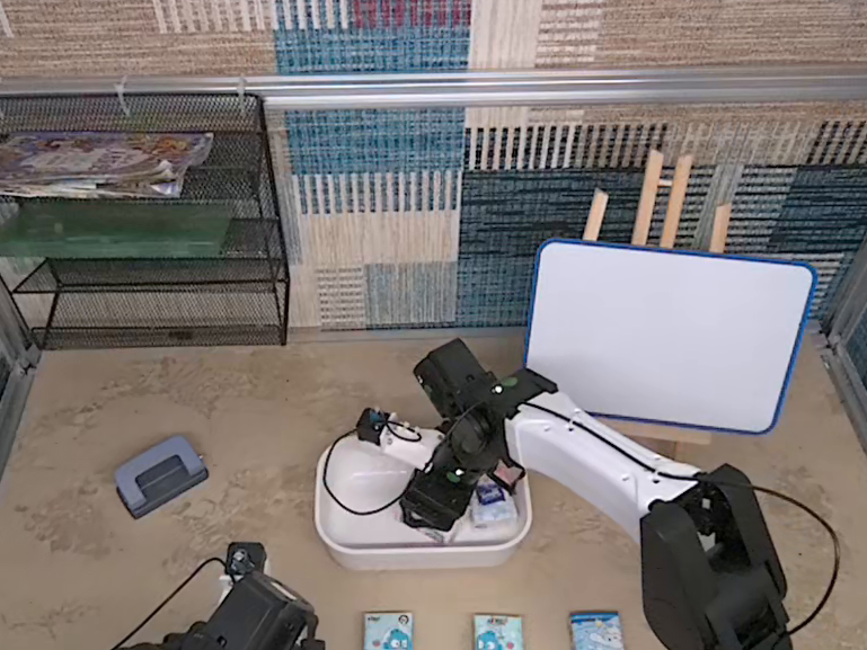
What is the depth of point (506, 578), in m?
0.98
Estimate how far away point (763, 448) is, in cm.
109.3
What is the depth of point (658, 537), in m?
0.61
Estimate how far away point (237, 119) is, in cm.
96.6
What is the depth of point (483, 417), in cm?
77.6
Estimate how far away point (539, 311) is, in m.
0.98
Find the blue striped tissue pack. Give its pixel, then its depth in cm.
(599, 648), 90.4 cm
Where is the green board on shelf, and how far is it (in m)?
(25, 228), 1.031 m
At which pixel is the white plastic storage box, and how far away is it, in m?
(363, 524), 1.016 m
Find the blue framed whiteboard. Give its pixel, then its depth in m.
(705, 337), 0.949 m
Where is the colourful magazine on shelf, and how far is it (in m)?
(111, 163), 0.872 m
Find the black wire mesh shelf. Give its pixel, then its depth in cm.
(134, 220), 108.5 cm
